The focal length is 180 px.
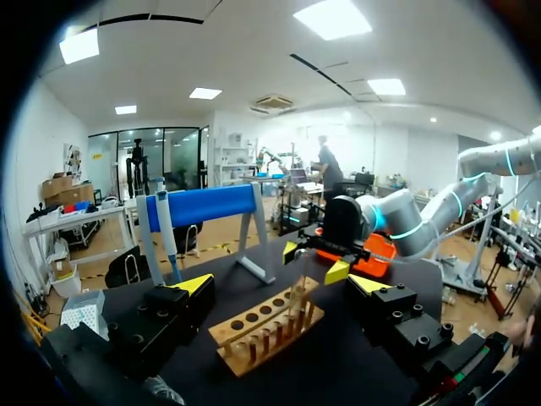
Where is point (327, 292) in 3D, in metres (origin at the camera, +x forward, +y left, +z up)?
(0.446, -0.132, -0.220)

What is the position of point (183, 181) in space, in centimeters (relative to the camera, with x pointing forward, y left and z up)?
(530.6, 320.3, 101.7)

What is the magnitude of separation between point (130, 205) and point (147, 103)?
10.709 ft

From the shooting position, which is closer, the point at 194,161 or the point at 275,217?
the point at 275,217

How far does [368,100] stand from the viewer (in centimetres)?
296.0

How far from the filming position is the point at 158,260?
69.51 inches

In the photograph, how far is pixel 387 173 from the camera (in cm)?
433.2

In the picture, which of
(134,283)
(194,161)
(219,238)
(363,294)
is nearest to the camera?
(363,294)

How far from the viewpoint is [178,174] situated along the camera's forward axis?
16.888 ft

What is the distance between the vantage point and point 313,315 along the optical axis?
34.7cm

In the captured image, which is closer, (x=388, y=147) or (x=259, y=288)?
(x=259, y=288)

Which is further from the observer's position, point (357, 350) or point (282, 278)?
point (282, 278)

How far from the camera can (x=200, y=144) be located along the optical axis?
17.555 ft

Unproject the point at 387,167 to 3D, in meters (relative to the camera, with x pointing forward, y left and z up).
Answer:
(4.306, -3.046, 1.244)

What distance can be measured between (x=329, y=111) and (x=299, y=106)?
779 millimetres

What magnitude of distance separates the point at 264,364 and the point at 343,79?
3.444 meters

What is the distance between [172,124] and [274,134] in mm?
3408

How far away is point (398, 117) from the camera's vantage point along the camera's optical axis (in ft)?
10.831

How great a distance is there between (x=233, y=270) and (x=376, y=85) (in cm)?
335.1

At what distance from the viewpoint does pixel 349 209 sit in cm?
30.2

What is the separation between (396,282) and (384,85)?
3161 mm

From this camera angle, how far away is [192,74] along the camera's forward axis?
206.5 centimetres

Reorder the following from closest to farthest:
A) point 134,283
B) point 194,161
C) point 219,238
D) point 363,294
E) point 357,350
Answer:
point 363,294 → point 357,350 → point 134,283 → point 219,238 → point 194,161
